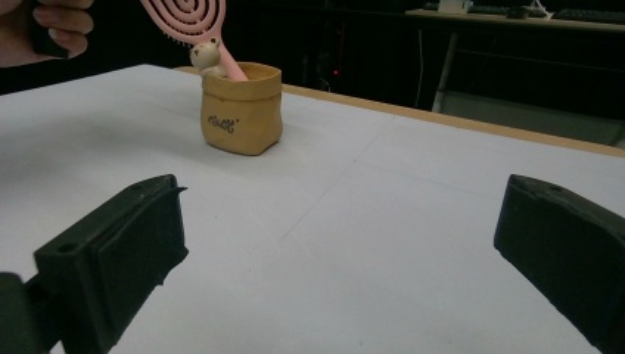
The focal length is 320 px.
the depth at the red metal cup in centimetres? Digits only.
Red metal cup not found
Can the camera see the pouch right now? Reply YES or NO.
YES
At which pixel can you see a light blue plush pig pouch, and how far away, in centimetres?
Not found
